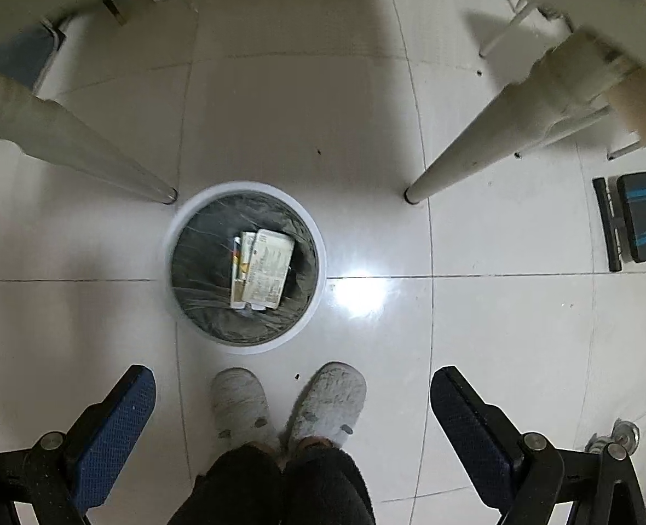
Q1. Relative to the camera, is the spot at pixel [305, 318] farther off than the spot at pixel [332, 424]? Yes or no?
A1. No.

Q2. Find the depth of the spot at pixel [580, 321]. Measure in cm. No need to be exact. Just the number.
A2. 80

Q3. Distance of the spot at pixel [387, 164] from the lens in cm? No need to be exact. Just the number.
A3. 78

